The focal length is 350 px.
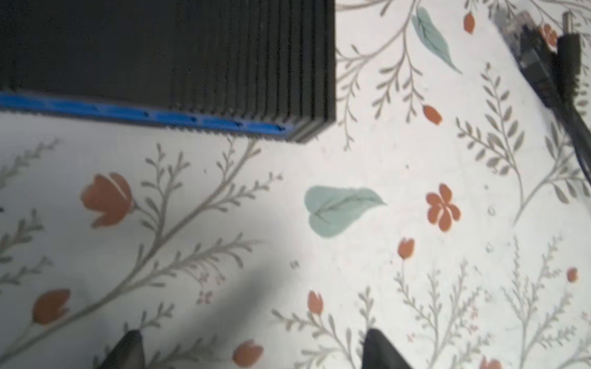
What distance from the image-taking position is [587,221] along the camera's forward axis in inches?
7.16

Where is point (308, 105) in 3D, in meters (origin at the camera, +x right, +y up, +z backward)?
(0.003, 0.022, -0.106)

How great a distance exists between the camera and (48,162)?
0.336ft

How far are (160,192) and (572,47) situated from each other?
18.7 centimetres

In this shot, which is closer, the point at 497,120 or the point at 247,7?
the point at 247,7

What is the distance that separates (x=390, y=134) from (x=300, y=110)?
57mm

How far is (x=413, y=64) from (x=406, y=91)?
0.013 metres

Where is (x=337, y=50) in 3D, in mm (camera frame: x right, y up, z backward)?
(17, 52, -144)

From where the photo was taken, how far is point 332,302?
13.3 centimetres

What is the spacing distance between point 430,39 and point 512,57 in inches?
1.80

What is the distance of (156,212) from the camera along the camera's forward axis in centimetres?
11.3

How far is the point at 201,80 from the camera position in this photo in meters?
0.096

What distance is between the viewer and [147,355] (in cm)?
10.9

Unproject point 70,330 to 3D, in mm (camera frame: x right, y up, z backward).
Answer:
(-67, -40, -102)

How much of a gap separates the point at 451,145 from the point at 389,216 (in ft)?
0.141

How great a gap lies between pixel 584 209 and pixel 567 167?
19mm

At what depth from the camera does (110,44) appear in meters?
0.088

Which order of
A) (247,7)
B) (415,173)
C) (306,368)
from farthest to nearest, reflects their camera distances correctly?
(415,173), (306,368), (247,7)

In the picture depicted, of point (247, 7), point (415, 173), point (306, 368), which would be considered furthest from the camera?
point (415, 173)

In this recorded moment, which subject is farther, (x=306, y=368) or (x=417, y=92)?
(x=417, y=92)

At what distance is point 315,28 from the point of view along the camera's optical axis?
0.359 feet

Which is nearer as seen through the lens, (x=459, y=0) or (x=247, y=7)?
(x=247, y=7)

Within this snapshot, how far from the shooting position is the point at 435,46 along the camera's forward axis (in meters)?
0.163
